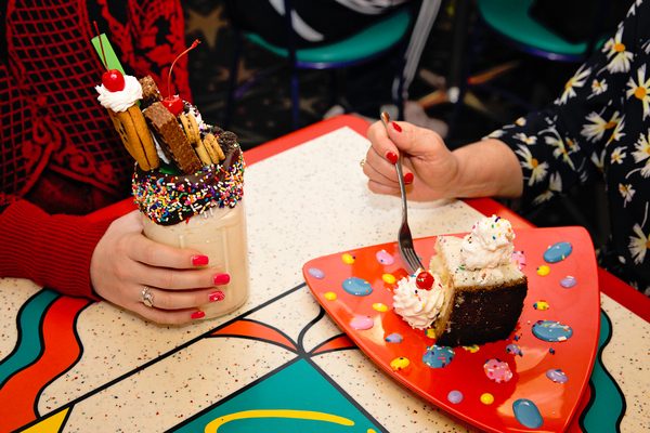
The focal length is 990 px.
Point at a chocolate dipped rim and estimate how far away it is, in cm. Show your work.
Location: (190, 189)
Opposite edges: (135, 202), (243, 176)
Size in pixels = sqrt((243 - 135)^2 + (202 - 176)^2) = 111 px
Actual size: about 10.1 cm
Depth = focal length * actual size / size in pixels = 990 * 10.1 / 111 = 90.1 cm
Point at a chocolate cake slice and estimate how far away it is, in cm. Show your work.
Location: (476, 298)
Opposite edges: (442, 236), (498, 339)
Size in pixels = sqrt((498 - 442)^2 + (339 - 236)^2) = 117 px
Actual size: about 11.2 cm
Depth = focal length * actual size / size in pixels = 990 * 11.2 / 117 = 94.8 cm
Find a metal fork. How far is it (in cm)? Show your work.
Location: (403, 228)
Opposite edges: (384, 112), (412, 272)
Size in pixels = sqrt((412 - 384)^2 + (272 - 112)^2) = 162 px
Actual size: about 17.5 cm
Depth = focal length * actual size / size in pixels = 990 * 17.5 / 162 = 106.9 cm
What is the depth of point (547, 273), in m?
1.044
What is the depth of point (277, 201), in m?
1.168
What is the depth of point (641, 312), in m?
1.031
